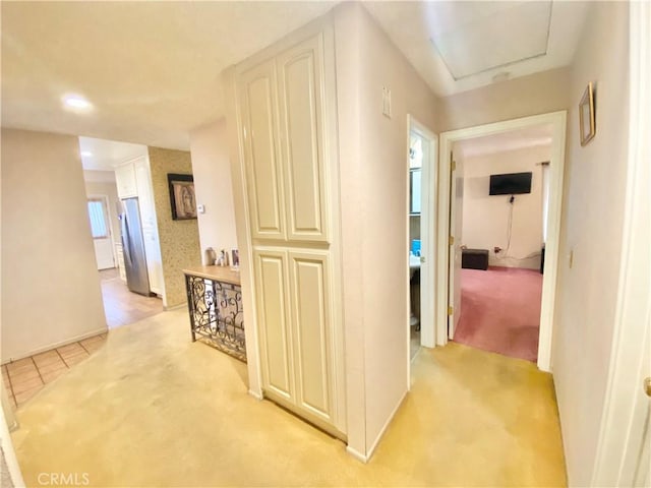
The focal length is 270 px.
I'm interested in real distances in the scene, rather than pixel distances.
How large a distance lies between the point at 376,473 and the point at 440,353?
1.40m

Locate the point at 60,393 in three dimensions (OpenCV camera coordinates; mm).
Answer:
(-2184, 1237, 2236)

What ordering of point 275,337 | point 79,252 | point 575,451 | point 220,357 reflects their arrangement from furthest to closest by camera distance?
1. point 79,252
2. point 220,357
3. point 275,337
4. point 575,451

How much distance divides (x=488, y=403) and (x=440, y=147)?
6.76ft

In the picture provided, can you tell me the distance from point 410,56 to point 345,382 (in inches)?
81.3

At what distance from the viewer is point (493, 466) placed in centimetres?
146

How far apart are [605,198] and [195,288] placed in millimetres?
3295

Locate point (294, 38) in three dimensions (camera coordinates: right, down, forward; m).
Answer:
(-0.17, -1.11, 1.46)

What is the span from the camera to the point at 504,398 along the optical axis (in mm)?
1968

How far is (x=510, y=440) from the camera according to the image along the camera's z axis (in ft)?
5.29

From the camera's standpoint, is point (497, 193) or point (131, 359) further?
point (497, 193)

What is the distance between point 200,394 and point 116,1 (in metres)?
2.47

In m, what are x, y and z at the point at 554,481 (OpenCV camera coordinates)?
(1.15, 1.19, 1.36)

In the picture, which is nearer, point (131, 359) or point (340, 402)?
point (340, 402)

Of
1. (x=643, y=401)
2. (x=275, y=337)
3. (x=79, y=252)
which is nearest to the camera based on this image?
(x=643, y=401)

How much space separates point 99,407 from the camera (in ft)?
6.74

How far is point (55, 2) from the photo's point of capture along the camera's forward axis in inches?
47.8

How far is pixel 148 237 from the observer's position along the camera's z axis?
167 inches

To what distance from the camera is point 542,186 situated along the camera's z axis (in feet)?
17.4

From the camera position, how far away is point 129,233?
4.59 m

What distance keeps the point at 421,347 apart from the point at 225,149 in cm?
288

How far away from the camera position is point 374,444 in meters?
1.59

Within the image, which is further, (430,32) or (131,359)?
(131,359)
